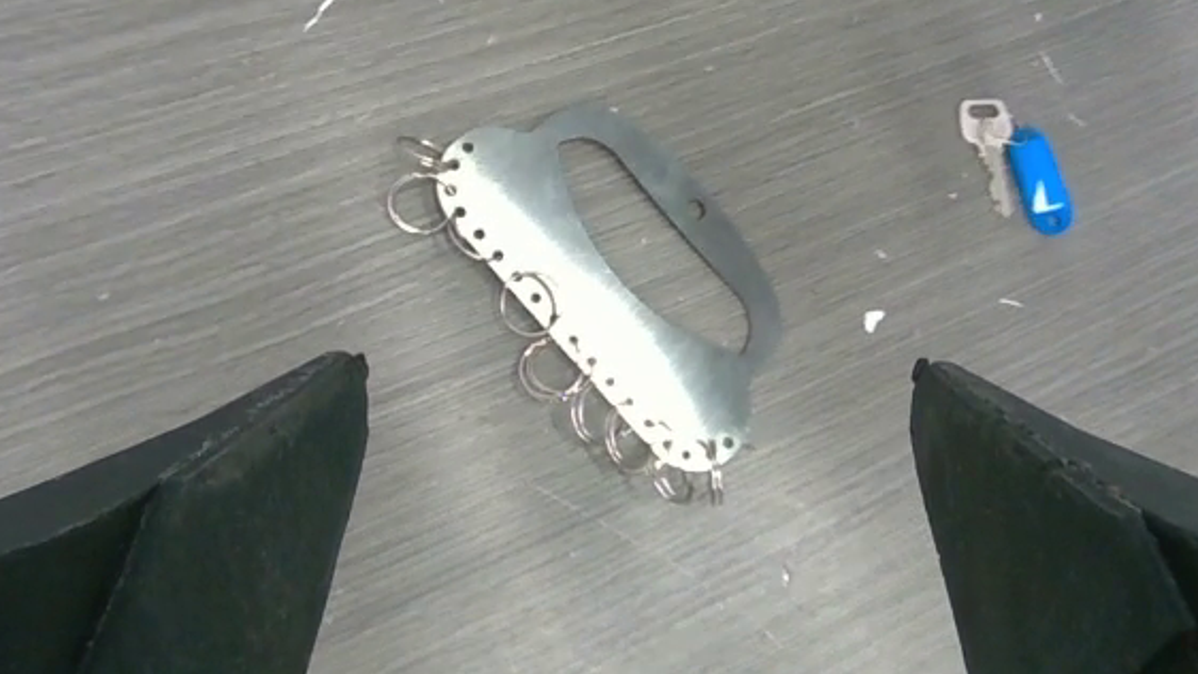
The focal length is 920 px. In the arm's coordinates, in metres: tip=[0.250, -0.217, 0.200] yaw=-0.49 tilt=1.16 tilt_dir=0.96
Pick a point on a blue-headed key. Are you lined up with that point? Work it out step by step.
Blue-headed key: pixel (1032, 150)
Where the gripper would land if it went straight down: (506, 452)
Gap right in the image ≈ 0.218 m
Gap up in the image ≈ 0.130 m
Image right, in the arm's axes = (cos(yaw), sin(yaw)) = (cos(-0.49), sin(-0.49)) = (0.882, -0.471)
Image up, in the arm's axes = (-sin(yaw), cos(yaw)) = (0.471, 0.882)
Move = gap right × image right + gap up × image up = 0.218 × (0.882, -0.471) + 0.130 × (0.471, 0.882) = (0.254, 0.012) m
New position = tip + move = (0.250, -0.217) + (0.254, 0.012) = (0.504, -0.205) m
Distance to move = √(0.254² + 0.012²) = 0.254 m
Lined up (within 0.02 m)? 0.254 ≥ 0.02, so no
